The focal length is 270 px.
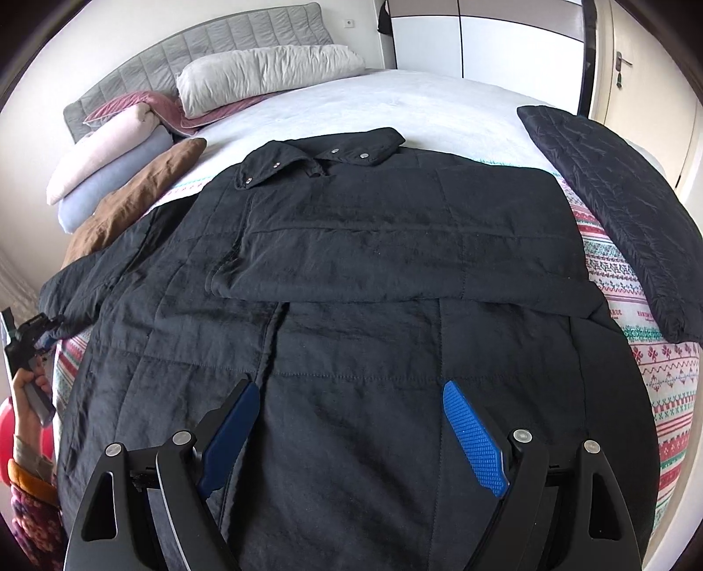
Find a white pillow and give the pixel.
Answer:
(268, 75)

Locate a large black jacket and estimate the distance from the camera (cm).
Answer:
(352,272), 19.7 cm

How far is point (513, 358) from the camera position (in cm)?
15.3

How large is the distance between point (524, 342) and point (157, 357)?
30.5 cm

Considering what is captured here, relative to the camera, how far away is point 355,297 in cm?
19.4

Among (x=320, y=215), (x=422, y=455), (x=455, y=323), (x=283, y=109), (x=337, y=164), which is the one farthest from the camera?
(x=283, y=109)

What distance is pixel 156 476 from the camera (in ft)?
0.165

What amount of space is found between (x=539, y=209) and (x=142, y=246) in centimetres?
50.1

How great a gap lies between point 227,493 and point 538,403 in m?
0.207

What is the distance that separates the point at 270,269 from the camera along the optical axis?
0.217 m

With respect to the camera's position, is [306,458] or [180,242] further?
[180,242]

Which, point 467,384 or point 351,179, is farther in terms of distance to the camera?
point 351,179

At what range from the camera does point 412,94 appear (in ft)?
2.127

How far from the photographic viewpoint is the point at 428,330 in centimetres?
17.7

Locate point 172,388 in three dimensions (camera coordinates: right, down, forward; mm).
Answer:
(-151, 68, 181)

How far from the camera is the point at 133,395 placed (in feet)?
0.581

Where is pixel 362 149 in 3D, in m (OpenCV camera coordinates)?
(0.011, -0.211, 0.320)

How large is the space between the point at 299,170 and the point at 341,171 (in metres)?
0.062

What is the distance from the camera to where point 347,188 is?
0.890 ft
